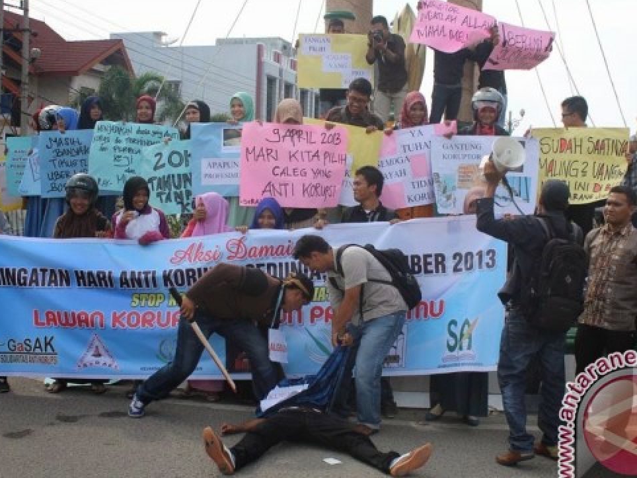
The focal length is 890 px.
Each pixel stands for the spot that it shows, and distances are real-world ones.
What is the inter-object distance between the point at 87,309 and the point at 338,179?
2.37m

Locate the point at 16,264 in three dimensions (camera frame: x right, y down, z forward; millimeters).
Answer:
(-2457, 204, 7201)

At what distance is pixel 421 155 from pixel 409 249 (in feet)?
3.70

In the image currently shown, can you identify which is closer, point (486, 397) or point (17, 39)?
point (486, 397)

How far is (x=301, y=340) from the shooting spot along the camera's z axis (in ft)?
22.8

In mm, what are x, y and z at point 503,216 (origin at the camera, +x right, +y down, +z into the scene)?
(1211, -147, 5825)

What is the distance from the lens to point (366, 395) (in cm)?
609

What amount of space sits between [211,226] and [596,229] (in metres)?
3.05

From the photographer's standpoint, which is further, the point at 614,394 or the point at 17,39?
the point at 17,39

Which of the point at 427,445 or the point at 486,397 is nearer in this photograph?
the point at 427,445

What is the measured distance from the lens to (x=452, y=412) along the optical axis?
6.89m

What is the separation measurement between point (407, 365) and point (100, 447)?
7.75 feet

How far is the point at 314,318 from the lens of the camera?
22.8 feet

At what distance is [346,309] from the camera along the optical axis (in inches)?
235

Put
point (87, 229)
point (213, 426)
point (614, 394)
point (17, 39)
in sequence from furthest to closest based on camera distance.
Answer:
point (17, 39) > point (87, 229) > point (213, 426) > point (614, 394)

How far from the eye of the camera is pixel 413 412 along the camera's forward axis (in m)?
6.92

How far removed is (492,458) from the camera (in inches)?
223

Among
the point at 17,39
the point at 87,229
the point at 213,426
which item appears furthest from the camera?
the point at 17,39

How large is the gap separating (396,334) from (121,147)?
3722mm

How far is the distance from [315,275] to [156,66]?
69.7m

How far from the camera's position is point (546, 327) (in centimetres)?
549

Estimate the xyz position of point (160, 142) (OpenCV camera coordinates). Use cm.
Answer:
(-149, -91, 839)

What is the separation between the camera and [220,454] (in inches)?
199
